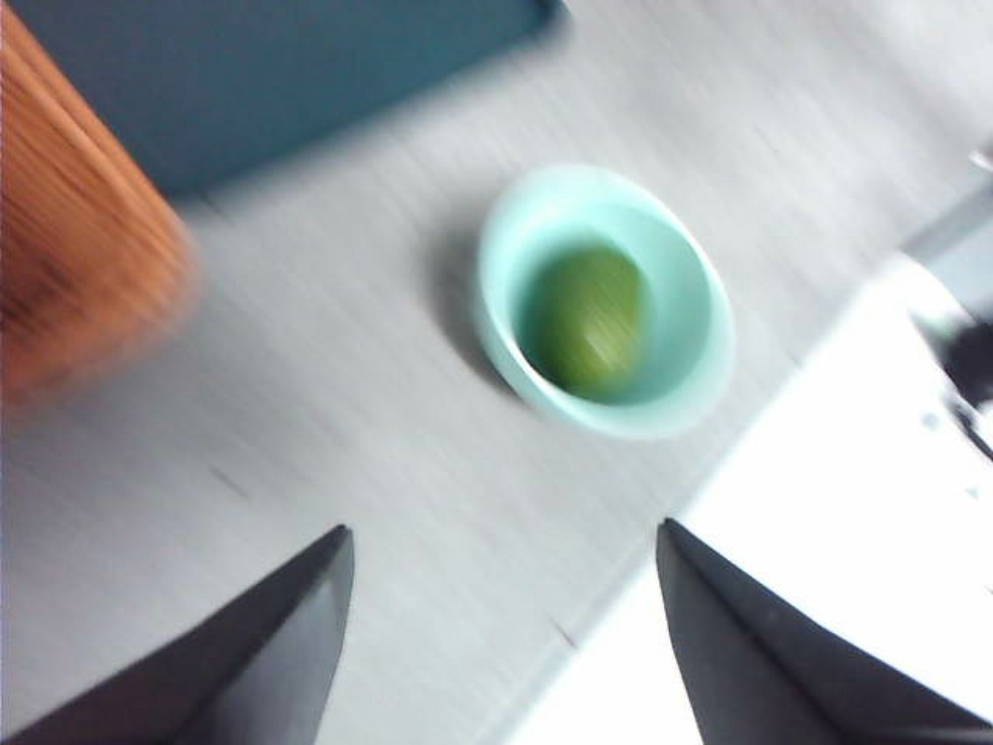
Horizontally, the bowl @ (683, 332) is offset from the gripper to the right.
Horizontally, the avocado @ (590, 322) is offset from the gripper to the right.
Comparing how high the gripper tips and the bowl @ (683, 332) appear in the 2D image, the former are lower.
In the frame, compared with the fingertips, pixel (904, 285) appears higher.
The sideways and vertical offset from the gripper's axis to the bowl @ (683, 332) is 8.4 cm right and 3.1 cm down.
